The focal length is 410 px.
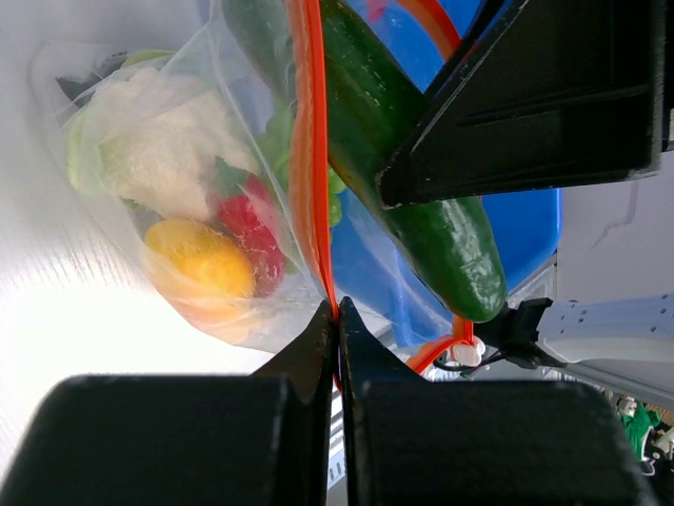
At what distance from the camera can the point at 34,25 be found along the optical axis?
0.822ft

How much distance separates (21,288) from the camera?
264 mm

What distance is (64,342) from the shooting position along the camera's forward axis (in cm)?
28.5

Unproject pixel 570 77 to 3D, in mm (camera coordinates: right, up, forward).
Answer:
(62, 46, 107)

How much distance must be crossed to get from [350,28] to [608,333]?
490mm

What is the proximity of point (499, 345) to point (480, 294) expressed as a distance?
0.466m

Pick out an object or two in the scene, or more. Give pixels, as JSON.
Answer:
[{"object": "red-orange zipper", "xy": [308, 127]}, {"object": "orange-yellow pepper", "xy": [201, 265]}, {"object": "white cauliflower", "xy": [159, 142]}]

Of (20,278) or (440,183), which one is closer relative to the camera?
(440,183)

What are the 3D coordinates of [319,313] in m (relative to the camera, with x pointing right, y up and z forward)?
(-0.005, -0.019, 0.125)

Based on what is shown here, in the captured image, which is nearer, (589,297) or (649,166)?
(649,166)

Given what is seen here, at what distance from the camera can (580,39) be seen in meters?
0.104

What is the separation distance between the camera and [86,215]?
281 mm

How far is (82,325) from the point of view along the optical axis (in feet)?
0.952

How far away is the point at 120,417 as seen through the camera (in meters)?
0.031

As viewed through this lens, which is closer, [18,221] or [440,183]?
[440,183]

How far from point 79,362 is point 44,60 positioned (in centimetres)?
20.4

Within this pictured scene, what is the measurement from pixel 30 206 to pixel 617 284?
0.885 meters

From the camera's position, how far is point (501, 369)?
2.415 ft
